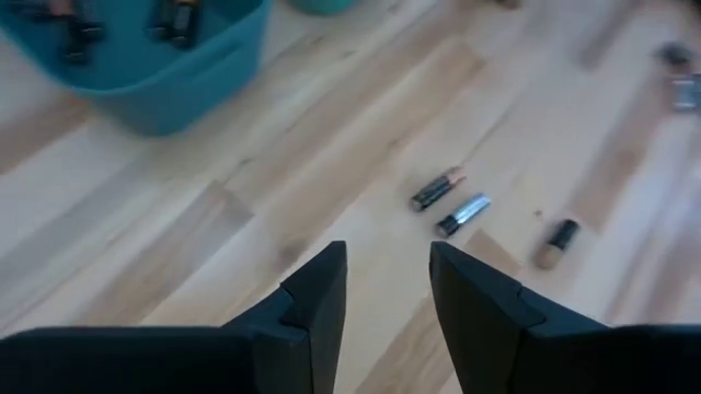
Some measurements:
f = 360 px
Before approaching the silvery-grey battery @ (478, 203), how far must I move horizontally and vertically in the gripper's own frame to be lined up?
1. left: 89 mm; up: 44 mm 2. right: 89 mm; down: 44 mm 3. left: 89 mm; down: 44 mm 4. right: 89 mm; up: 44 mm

2

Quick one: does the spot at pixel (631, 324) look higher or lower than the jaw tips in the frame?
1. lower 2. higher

1

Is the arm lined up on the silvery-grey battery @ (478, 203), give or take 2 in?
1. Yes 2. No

2

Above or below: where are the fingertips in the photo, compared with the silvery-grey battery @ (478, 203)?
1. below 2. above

1

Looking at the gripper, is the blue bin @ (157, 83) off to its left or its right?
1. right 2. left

2

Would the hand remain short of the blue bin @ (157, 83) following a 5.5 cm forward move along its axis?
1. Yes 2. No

1

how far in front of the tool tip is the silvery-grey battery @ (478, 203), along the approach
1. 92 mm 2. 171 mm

2

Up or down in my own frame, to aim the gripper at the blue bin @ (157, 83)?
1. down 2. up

2

